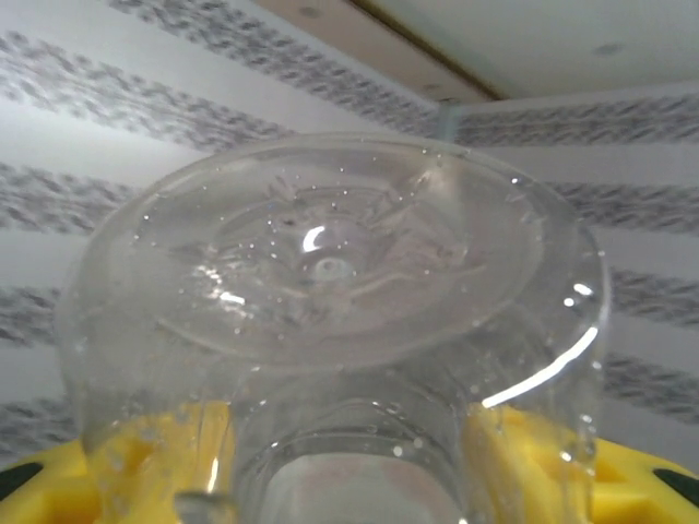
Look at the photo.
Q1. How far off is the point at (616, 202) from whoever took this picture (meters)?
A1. 0.68

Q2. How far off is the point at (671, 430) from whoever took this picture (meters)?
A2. 0.62

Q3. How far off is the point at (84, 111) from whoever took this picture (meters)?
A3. 0.49

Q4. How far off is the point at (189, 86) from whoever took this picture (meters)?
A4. 0.57

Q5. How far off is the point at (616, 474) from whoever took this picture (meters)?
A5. 0.06

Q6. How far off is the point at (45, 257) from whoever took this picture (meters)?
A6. 0.49

